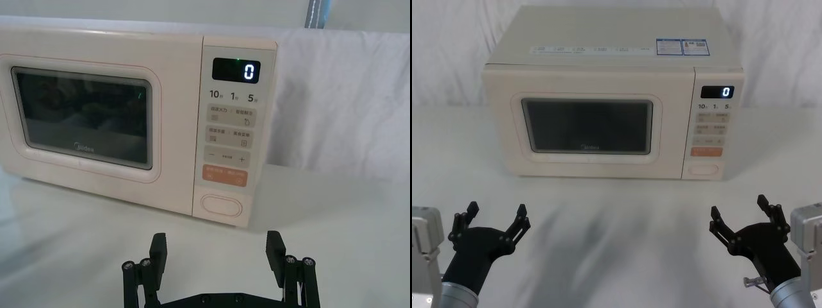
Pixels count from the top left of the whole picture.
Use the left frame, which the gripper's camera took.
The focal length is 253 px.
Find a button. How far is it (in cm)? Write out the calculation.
Pixel: (221, 205)
Endpoints: (200, 202), (241, 209)
Size in pixels = sqrt((241 - 200)^2 + (209 - 202)^2) = 42 px
True size: about 5.7 cm
Distance from the camera = focal length * true size / size in pixels = 253 * 5.7 / 42 = 34.3 cm
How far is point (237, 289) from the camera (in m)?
0.273
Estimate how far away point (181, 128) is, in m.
0.319
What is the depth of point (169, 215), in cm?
38.1
